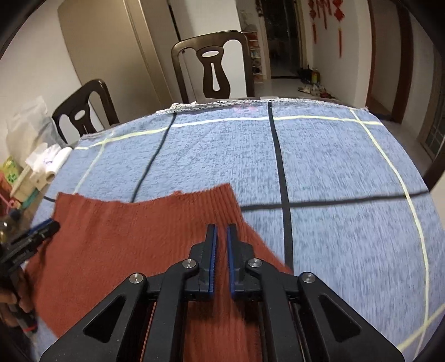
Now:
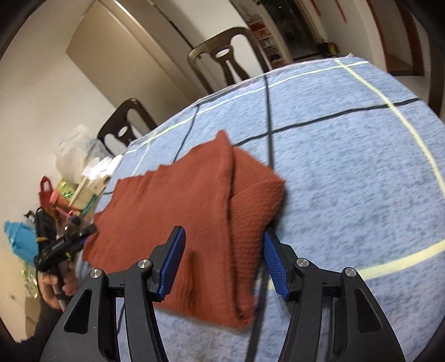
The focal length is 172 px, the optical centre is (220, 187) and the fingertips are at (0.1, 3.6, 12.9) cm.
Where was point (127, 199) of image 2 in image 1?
[69, 228]
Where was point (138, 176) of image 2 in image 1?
[84, 197]
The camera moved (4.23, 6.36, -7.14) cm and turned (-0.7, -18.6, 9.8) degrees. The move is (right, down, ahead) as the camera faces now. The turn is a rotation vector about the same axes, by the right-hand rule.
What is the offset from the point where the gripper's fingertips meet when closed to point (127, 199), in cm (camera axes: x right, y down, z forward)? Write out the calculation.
Match in image 1: (69, 228)
Lens distortion: too large to triangulate
Depth by eye ≈ 28.2 cm
Right of the camera ≈ -17.2 cm
Down from the camera ≈ 2.2 cm
From the fingertips = (right, down, depth) - fingertips = (-17.2, 2.2, 28.2) - (0.1, 3.6, 12.9) = (-17.3, -1.4, 15.3) cm
Is that point where the fingertips would close? no
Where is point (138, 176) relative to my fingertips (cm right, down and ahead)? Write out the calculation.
Match in image 1: (84, 197)
Lens distortion: too large to triangulate
Depth by eye ≈ 31.6 cm
Right of the camera ≈ -16.6 cm
Down from the camera ≈ -2.2 cm
From the fingertips = (right, down, depth) - fingertips = (-16.6, -2.2, 31.6) - (0.1, 3.6, 12.9) = (-16.7, -5.8, 18.7) cm
Is that point where the fingertips would close? no
